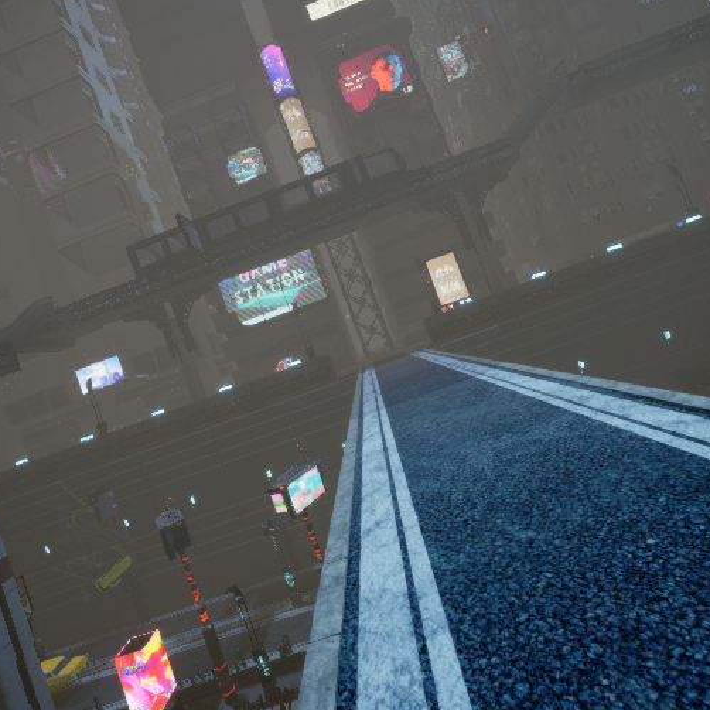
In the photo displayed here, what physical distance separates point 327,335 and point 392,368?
19.9m

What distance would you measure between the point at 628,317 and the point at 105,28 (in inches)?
3449

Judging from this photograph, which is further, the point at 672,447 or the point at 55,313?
the point at 55,313

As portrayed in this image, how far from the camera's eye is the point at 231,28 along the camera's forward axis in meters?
42.9

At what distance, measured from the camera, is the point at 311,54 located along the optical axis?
45.9 metres

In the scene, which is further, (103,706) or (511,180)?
(511,180)

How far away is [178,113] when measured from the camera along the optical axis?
44327mm

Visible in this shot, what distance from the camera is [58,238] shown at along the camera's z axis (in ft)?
159

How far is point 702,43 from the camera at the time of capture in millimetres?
33313

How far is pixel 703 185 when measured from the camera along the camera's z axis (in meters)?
42.4

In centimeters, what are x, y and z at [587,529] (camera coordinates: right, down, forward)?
(195, 145, 405)

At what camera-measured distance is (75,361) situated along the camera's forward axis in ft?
161

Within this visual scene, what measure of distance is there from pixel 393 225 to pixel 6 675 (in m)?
40.4

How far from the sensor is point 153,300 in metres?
36.5

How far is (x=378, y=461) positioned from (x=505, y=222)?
5190 cm

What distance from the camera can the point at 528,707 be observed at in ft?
8.57

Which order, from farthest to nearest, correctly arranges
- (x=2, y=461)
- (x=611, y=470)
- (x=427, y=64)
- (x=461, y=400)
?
1. (x=427, y=64)
2. (x=2, y=461)
3. (x=461, y=400)
4. (x=611, y=470)

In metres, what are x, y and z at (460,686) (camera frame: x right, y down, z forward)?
(0.62, 1.97, 2.89)

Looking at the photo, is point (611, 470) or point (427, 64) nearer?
point (611, 470)

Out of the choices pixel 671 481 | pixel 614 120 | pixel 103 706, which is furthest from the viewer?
pixel 614 120

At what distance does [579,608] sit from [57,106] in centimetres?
6538

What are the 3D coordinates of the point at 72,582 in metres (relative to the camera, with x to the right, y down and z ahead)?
(-21.51, 17.12, 34.38)

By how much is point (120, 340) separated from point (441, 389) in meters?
49.0
